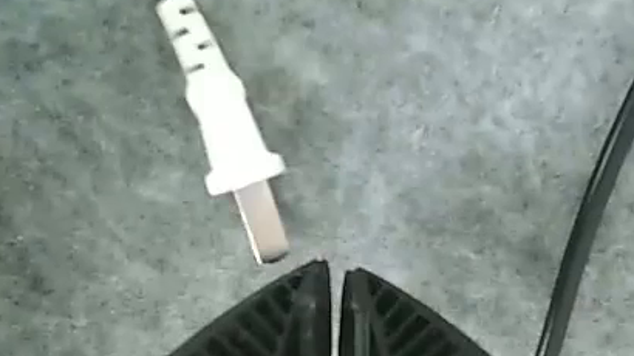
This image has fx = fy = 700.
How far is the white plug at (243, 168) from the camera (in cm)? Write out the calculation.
Physical size ~ 5.4 cm
Edge pixels: (199, 10), (269, 261)
Size in pixels = sqrt((269 - 199)**2 + (261 - 10)**2) = 261 px
Distance from the camera = focal length * physical size / size in pixels = 700 * 5.4 / 261 = 14.5 cm
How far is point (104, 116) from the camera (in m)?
0.14
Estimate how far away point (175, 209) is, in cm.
15.1
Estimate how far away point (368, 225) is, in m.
0.15
